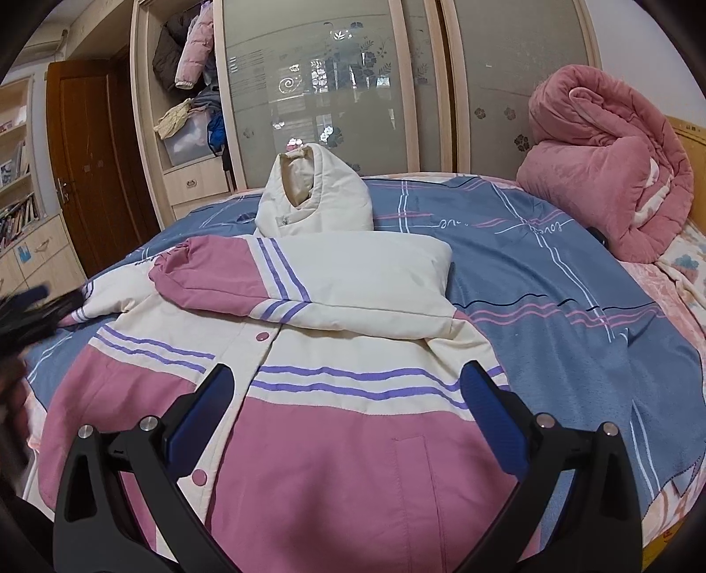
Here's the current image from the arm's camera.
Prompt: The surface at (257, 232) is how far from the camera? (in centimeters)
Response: Relative to the camera, the surface at (257, 232) sits at a depth of 50.9 cm.

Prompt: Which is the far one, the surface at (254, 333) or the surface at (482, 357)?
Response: Looking at the surface at (254, 333) and the surface at (482, 357), the one further back is the surface at (254, 333).

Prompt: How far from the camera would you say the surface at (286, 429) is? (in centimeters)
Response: The surface at (286, 429) sits 18.3 cm from the camera.

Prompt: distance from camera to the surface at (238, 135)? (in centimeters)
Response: From the lens, the surface at (238, 135) is about 100.6 cm away.

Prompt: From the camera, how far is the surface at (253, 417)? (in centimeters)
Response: The distance from the camera to the surface at (253, 417) is 19.3 cm.

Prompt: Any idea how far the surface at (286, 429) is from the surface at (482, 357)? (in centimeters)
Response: The Euclidean distance from the surface at (286, 429) to the surface at (482, 357) measures 17.2 cm.

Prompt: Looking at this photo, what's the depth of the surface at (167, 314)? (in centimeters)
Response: The surface at (167, 314) appears at a camera distance of 31.3 cm.

